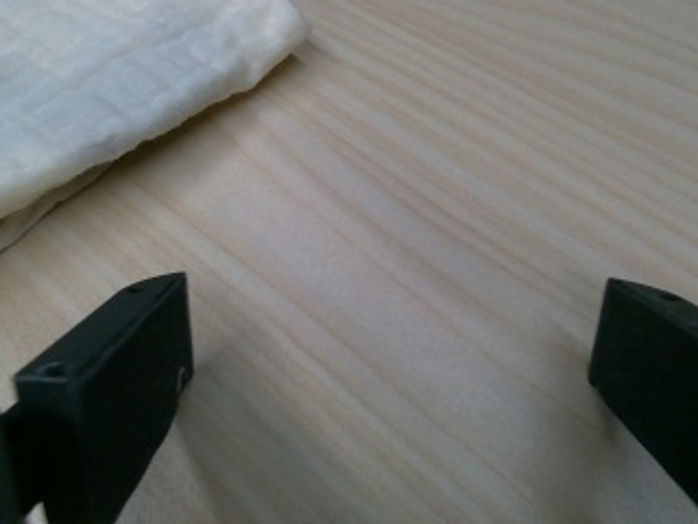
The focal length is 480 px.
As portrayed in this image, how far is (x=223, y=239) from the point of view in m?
0.117

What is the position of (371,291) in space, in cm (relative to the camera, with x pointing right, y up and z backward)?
(0.5, -0.7, -11.1)

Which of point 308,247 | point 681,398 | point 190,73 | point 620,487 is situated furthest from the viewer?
point 190,73

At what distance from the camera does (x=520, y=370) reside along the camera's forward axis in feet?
0.334

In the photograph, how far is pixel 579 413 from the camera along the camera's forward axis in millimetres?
97

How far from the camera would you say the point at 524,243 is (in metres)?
0.117

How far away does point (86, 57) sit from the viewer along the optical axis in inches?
5.60

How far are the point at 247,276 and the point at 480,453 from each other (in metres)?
0.064

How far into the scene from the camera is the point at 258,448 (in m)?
0.095

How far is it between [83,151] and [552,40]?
0.475 feet

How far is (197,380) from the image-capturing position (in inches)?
3.97

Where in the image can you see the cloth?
(22,99)

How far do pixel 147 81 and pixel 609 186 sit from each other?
0.132 m

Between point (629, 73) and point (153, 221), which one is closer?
point (153, 221)

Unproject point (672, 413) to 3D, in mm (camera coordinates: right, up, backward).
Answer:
(47, -22, -69)

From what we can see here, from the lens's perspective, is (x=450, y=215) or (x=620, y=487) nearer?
(x=620, y=487)

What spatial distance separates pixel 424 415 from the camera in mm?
97
